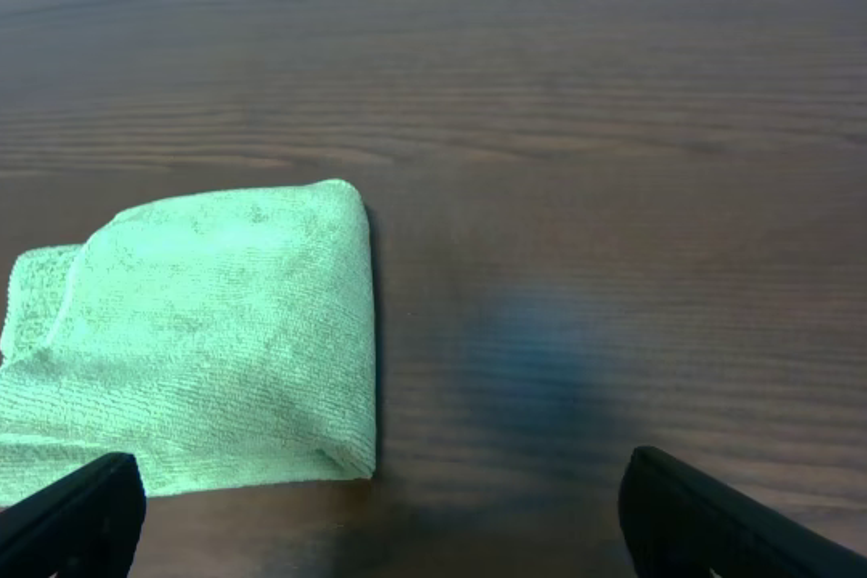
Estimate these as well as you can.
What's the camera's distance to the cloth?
7.8 inches.
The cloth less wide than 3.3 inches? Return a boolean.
False
